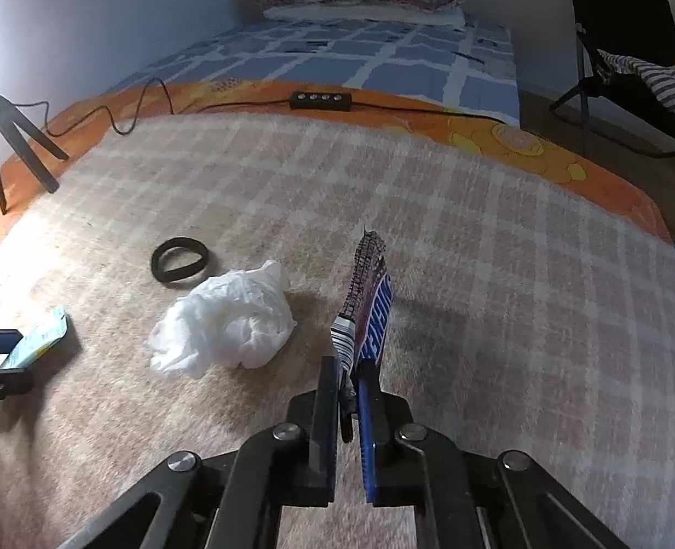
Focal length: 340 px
How much distance separates the camera from the plaid blanket at (503, 280)? No need to be exact. -> Approx. 18 centimeters
Judging by depth only, is the candy wrapper at (364, 313) nearer to the viewer than the spot at pixel (390, 322)? Return a boolean. -> True
Is the spot at pixel (142, 441) farther from the camera than the spot at pixel (576, 211), or is it the other way around? -> The spot at pixel (576, 211)
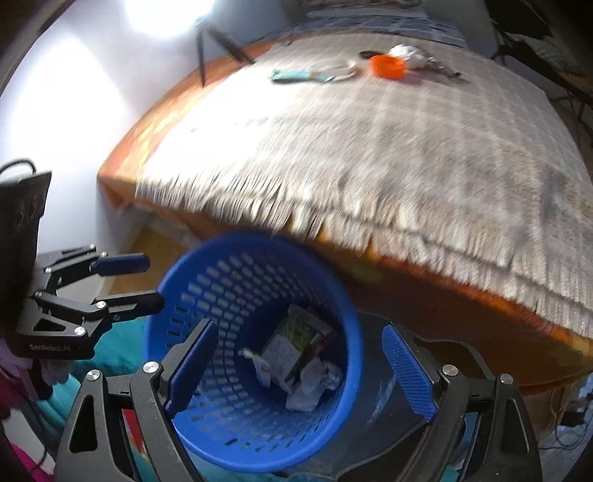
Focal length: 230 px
How much distance separates the camera from the carton at (292, 345)? No need to be exact. -> Approx. 36 centimeters
Judging by depth only, is the spot at pixel (222, 136) nearer to the viewer than the spot at pixel (312, 231)? Return a boolean. -> False
Is the spot at pixel (489, 191) farther from the camera than the spot at pixel (341, 435), or is it the other way around? -> The spot at pixel (341, 435)
